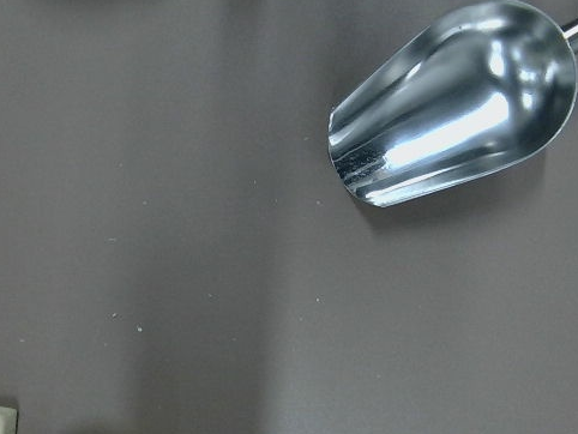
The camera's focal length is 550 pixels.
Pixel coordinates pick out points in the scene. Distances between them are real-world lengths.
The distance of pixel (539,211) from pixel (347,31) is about 16.9 centimeters.
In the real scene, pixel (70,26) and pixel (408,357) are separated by 31.3 centimeters, point to point.
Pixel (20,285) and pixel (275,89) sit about 21.4 centimeters from each other.
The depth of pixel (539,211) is 34.8 centimeters.
